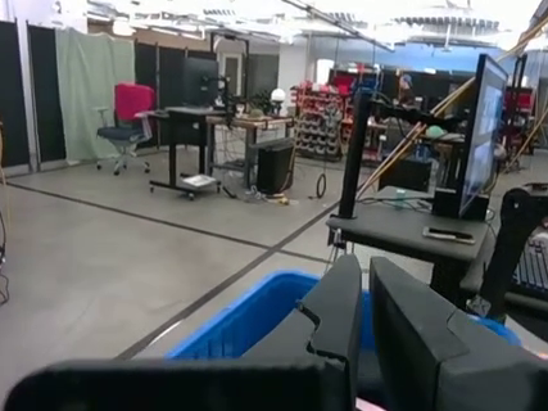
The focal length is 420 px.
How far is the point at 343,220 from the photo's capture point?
4.230 ft

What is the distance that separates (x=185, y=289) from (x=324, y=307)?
2.571 m

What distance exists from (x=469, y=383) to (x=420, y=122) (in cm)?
135.7

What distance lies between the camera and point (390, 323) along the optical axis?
0.079 metres

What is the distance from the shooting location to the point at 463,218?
4.346 ft

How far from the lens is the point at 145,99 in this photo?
204.43 inches

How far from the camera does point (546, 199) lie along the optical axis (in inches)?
25.32

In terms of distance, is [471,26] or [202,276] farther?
[471,26]

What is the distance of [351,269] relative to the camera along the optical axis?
0.318ft

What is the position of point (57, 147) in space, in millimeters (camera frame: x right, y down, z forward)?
(-2488, -681, 5149)

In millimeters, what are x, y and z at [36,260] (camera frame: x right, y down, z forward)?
(-1498, 347, 2854)

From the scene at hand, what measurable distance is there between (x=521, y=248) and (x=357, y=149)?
623 mm

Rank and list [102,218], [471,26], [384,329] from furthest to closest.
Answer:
[471,26] > [102,218] > [384,329]

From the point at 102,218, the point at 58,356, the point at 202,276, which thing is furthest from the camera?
the point at 102,218

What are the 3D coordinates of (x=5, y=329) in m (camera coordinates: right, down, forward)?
(-1.289, 0.601, 2.193)

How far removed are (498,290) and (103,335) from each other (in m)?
1.937

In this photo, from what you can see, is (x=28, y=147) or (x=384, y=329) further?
(x=28, y=147)

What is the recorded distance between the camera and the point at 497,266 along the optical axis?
0.731 metres

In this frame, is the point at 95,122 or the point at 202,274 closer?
the point at 202,274

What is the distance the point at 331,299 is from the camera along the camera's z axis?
0.254 feet

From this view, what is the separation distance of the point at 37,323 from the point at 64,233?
1.141 m

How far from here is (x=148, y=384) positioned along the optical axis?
3.7cm

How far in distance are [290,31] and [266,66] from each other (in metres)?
0.551
